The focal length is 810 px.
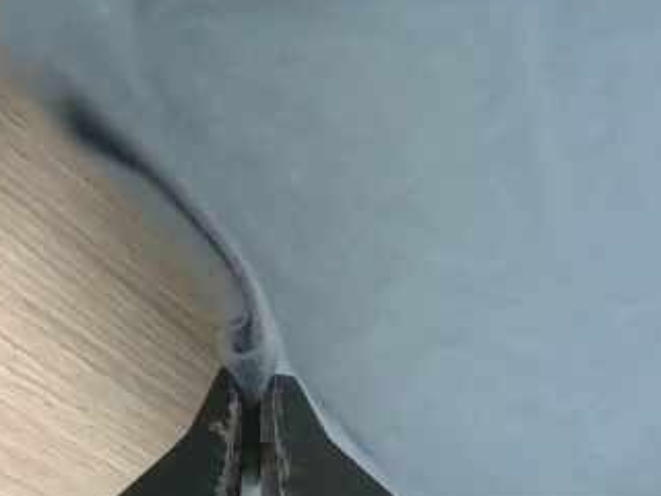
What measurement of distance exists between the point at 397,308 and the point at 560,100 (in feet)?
0.374

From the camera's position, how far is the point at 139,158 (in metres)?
0.270

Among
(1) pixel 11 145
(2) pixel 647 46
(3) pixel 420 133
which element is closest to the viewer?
(1) pixel 11 145

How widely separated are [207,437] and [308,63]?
20.8 cm

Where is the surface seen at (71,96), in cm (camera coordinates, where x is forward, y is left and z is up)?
(25.3, 8.2, 4.8)

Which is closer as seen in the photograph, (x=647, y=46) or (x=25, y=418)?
(x=25, y=418)

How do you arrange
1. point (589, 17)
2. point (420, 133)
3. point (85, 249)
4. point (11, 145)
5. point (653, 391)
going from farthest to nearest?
point (653, 391)
point (589, 17)
point (420, 133)
point (85, 249)
point (11, 145)

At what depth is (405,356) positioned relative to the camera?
1.164 feet

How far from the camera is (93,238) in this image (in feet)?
0.890

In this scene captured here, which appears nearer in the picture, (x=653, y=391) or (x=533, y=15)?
(x=533, y=15)

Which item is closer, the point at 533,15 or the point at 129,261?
the point at 129,261

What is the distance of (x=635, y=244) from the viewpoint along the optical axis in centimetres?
40.9

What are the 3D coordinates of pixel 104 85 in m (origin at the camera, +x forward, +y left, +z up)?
(0.255, 0.072, 0.051)

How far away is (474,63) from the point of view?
32.7 cm

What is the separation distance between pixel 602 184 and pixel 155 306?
0.217 m

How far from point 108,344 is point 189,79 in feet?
0.318

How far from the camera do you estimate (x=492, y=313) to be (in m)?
0.373

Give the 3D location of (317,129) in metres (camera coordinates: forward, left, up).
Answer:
(0.302, 0.005, 0.044)

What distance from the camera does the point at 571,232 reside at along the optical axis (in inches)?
15.12

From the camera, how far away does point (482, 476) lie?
403mm

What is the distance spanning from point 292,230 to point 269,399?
0.189 metres

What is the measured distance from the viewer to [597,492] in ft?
1.486

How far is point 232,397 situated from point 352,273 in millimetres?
208
